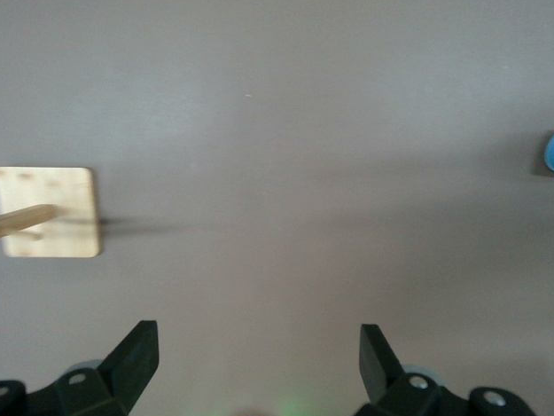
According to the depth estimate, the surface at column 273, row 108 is 0.58 m from the camera.
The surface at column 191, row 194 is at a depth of 0.60 m.
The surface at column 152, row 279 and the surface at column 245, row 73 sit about 0.40 m from each other.
